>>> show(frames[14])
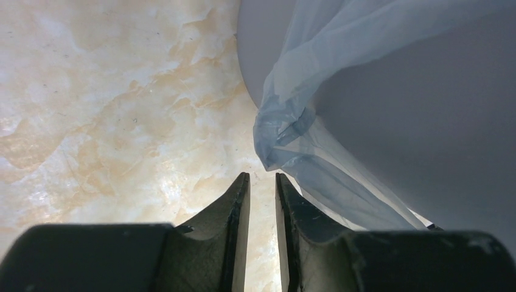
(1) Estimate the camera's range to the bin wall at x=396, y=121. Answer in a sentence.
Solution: The depth at the bin wall at x=396, y=121 is 10.7 cm.
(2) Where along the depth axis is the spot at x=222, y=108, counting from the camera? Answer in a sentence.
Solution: The spot at x=222, y=108 has a depth from the camera of 22.0 cm.
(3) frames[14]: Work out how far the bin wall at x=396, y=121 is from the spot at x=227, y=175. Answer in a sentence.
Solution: A string stretched from the bin wall at x=396, y=121 to the spot at x=227, y=175 would measure 16.0 cm.
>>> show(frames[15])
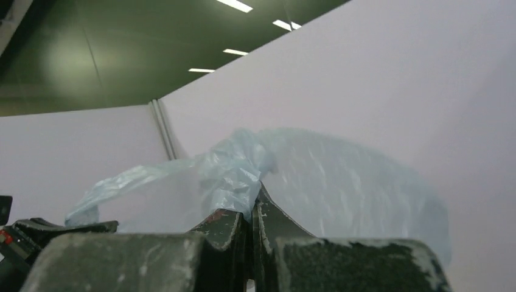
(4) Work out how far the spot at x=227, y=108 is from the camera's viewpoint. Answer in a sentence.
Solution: The distance between the camera and the spot at x=227, y=108 comes out to 77.9 cm.
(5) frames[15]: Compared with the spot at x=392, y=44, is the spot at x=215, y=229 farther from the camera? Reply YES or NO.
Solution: NO
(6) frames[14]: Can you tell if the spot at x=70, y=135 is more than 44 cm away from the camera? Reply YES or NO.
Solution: NO
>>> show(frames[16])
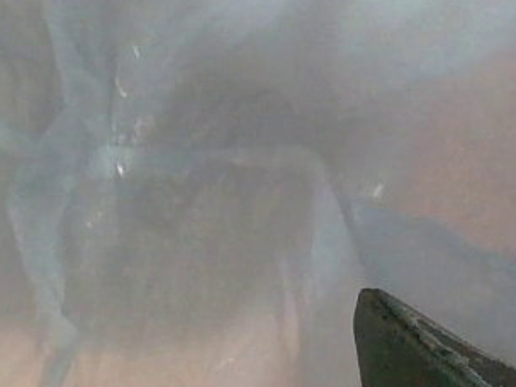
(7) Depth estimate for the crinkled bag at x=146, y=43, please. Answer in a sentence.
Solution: From the viewpoint of this photo, the crinkled bag at x=146, y=43 is 22.2 cm away.
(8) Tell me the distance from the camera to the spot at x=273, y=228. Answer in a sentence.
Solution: Looking through the camera, the spot at x=273, y=228 is about 25.4 cm away.
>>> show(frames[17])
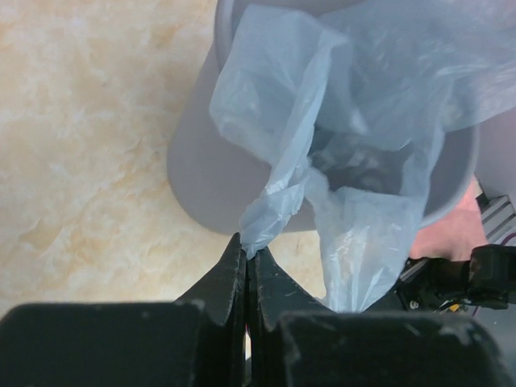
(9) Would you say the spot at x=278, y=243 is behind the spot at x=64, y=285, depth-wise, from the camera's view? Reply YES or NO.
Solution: YES
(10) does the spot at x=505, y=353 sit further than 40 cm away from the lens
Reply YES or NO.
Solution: YES
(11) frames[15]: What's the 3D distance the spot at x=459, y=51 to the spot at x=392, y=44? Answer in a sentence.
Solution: A string stretched from the spot at x=459, y=51 to the spot at x=392, y=44 would measure 11.0 cm.
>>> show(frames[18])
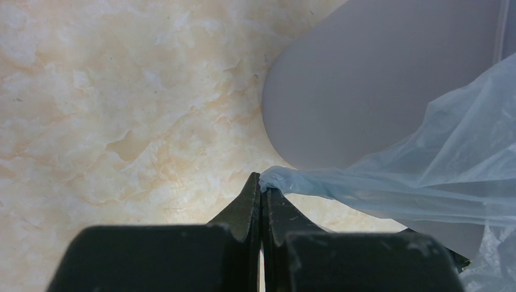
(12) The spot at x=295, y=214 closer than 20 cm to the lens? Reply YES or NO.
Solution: YES
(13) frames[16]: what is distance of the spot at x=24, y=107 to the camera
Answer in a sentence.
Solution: The spot at x=24, y=107 is at a depth of 22.5 cm.
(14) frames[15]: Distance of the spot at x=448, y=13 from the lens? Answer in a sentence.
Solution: The photo places the spot at x=448, y=13 at a depth of 45.8 cm.
